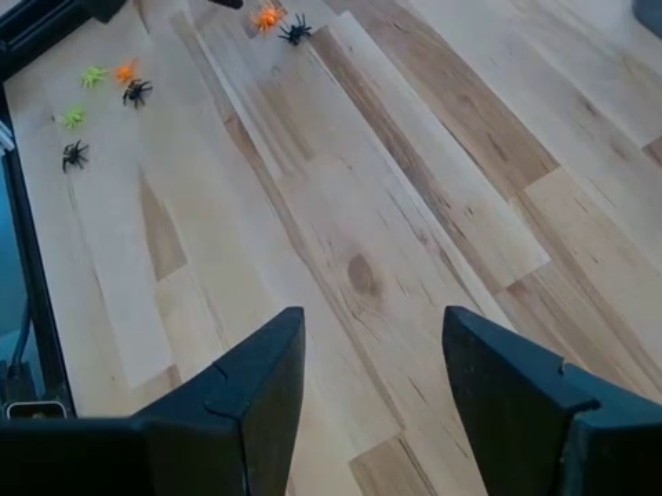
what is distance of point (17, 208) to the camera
44.8 cm
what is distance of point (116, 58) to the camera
47.8 cm
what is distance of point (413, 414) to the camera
27.7 cm
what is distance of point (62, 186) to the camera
44.1 cm
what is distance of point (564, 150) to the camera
29.9 cm
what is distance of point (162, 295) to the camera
36.3 cm
